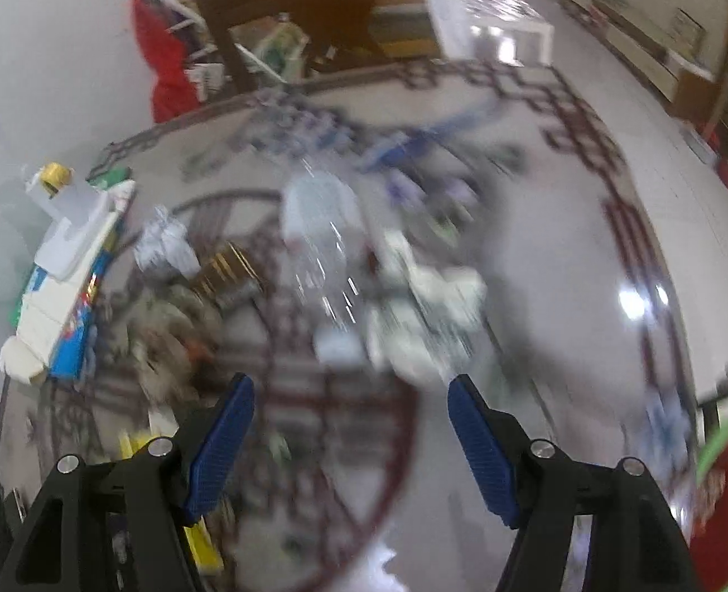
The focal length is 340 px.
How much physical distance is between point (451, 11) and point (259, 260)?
1.404 ft

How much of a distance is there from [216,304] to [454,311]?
19.0cm

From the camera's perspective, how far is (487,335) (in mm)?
230

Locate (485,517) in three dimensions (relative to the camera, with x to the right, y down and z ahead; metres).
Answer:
(0.078, 0.140, 0.176)

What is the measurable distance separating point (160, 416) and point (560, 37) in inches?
125.98

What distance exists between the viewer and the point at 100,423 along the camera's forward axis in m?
0.255

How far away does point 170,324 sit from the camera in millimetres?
245

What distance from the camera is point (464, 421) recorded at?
10.2 centimetres

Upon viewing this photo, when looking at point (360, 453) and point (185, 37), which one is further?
point (185, 37)

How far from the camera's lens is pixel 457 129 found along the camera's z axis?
331mm

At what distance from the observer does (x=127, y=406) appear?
258mm

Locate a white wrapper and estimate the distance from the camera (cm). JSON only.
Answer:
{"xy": [428, 308], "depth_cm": 21.5}

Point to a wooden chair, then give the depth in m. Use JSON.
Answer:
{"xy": [316, 18], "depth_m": 0.394}

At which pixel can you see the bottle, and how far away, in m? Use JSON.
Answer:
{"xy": [322, 258], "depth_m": 0.232}

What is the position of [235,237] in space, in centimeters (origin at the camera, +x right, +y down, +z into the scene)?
(-12.6, -5.8, 32.0)

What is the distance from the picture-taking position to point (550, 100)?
0.333 m

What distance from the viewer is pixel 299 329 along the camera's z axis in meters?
0.261

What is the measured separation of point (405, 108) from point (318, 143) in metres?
0.113

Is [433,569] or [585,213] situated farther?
[585,213]

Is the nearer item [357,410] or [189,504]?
[189,504]

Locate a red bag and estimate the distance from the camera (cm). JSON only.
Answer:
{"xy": [165, 40], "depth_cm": 60.6}
